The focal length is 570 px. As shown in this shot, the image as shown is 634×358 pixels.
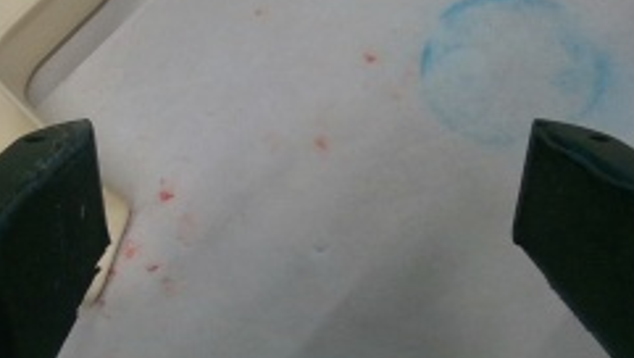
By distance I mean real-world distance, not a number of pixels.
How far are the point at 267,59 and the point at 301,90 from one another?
0.055ft

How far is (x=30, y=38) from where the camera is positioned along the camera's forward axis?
0.180 metres

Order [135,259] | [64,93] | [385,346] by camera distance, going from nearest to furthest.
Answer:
[385,346], [135,259], [64,93]

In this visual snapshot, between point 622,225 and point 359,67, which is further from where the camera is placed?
point 359,67

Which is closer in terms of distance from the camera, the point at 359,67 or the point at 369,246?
the point at 369,246

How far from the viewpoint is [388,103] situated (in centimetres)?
15.4

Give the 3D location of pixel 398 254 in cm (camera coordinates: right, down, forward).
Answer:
(1.9, 1.8, 13.6)

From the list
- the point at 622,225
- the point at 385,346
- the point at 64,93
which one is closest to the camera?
the point at 622,225

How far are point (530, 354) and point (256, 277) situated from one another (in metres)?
0.064

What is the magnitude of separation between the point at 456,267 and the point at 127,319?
83 millimetres

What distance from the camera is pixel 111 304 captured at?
146 millimetres

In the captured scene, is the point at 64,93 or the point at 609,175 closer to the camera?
the point at 609,175

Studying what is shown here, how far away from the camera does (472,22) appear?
159mm

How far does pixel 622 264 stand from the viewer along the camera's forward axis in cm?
8.0

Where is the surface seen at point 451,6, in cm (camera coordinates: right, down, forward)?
(3.7, -4.8, 16.3)

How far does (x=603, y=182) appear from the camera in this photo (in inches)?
3.23

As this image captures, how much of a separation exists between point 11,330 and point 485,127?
11.5 centimetres

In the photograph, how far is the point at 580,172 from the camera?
0.087m

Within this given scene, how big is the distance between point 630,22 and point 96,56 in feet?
0.516

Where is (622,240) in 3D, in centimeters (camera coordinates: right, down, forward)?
(4.1, 0.8, 8.0)

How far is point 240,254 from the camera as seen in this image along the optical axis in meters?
0.145

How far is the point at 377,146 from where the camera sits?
0.490 ft
